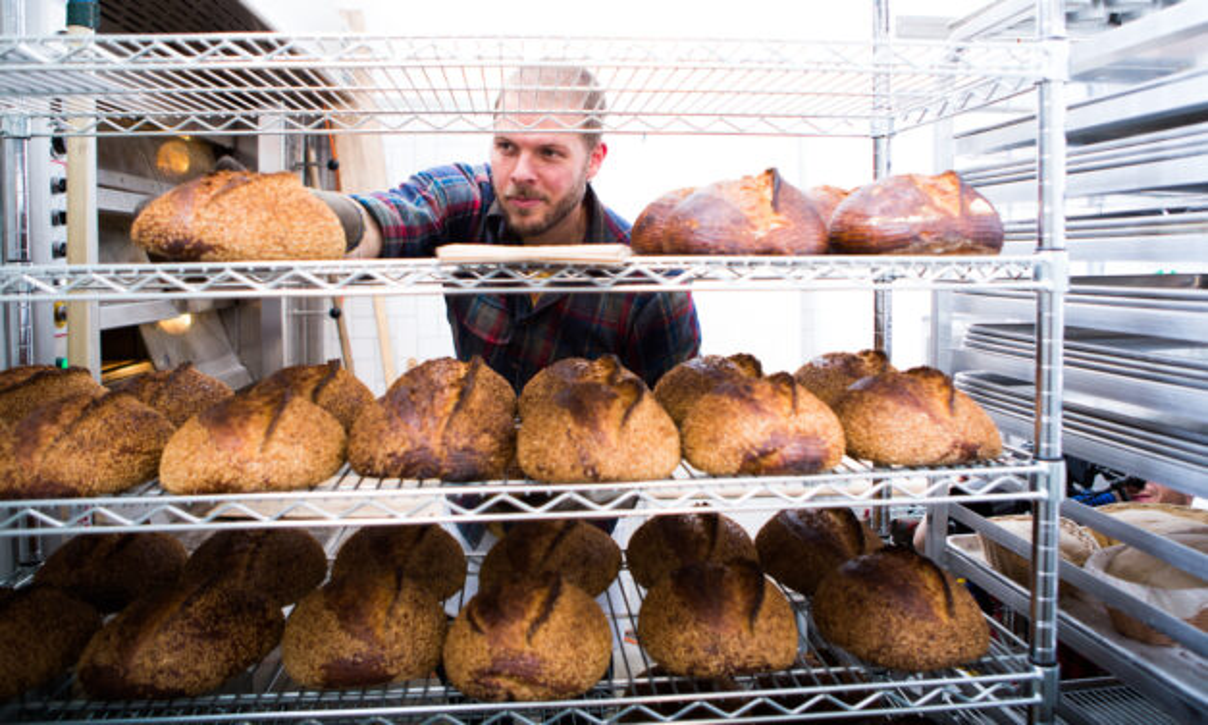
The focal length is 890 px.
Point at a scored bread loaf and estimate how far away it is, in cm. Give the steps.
Position in the image: (239, 220)
Endpoints: (135, 220), (338, 220)
Size in the image = 338 − 135 = 203 px
Physical size ≈ 24.0 cm
Depth = focal length × physical size ÷ size in the image = 890 × 24.0 ÷ 203 = 105.2 cm
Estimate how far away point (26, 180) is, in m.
1.254
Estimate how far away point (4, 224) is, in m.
1.248
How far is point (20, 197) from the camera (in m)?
1.255
